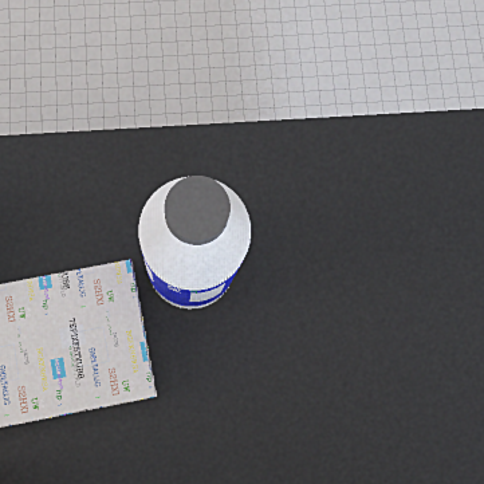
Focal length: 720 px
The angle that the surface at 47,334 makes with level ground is 0 deg.
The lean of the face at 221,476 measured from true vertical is 90 deg.
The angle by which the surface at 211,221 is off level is 0 deg.
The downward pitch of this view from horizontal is 78 deg.
